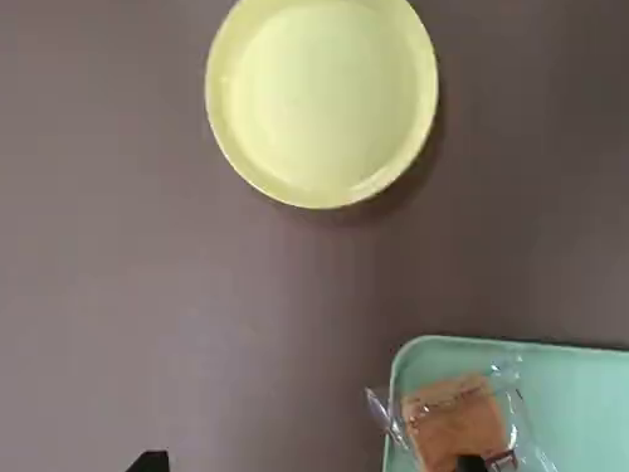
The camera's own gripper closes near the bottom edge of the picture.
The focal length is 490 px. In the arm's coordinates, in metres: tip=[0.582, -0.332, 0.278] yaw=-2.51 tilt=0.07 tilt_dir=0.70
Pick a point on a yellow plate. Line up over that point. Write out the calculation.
Yellow plate: pixel (321, 81)
Going straight down, the gripper lands at: (360, 318)
Offset right in the image ≈ -0.032 m
Offset up in the image ≈ 0.199 m
Image right, in the arm's axes = (cos(yaw), sin(yaw)) = (cos(-2.51), sin(-2.51)) = (-0.807, -0.590)
Image up, in the arm's axes = (-sin(yaw), cos(yaw)) = (0.590, -0.807)
Move = offset right · image right + offset up · image up = -0.032 · (-0.807, -0.590) + 0.199 · (0.590, -0.807) = (0.143, -0.142) m
Goal = tip + move = (0.582, -0.332) + (0.143, -0.142) = (0.725, -0.474) m
Distance to move = √(0.143² + (-0.142)²) = 0.202 m
Lined up already (within 0.02 m)? 0.202 ≥ 0.02, so no
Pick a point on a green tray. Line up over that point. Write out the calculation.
Green tray: pixel (618, 418)
Going straight down, the gripper lands at: (360, 318)
Offset right in the image ≈ 0.223 m
Offset up in the image ≈ -0.084 m
Image right, in the arm's axes = (cos(yaw), sin(yaw)) = (cos(-2.51), sin(-2.51)) = (-0.807, -0.590)
Image up, in the arm's axes = (-sin(yaw), cos(yaw)) = (0.590, -0.807)
Move = offset right · image right + offset up · image up = 0.223 · (-0.807, -0.590) + (-0.084) · (0.590, -0.807) = (-0.230, -0.064) m
Goal = tip + move = (0.582, -0.332) + (-0.230, -0.064) = (0.352, -0.396) m
Distance to move = √((-0.230)² + (-0.064)²) = 0.239 m
Lined up already (within 0.02 m)? 0.239 ≥ 0.02, so no
